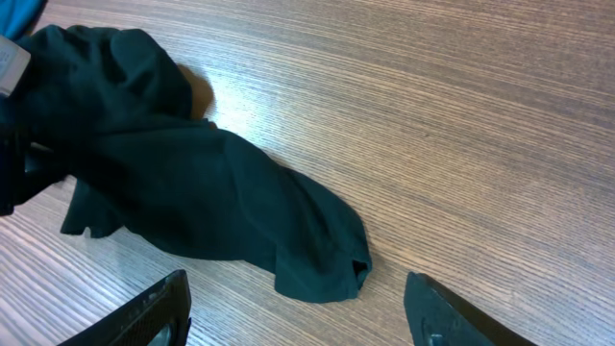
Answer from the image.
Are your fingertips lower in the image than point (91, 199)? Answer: Yes.
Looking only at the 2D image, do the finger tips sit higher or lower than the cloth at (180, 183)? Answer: The finger tips are lower in the 2D image.
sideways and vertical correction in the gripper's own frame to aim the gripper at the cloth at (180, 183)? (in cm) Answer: The gripper should go 11.1 cm left and 5.2 cm down.
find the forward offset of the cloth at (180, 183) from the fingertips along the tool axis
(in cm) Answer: The cloth at (180, 183) is 17.3 cm ahead.
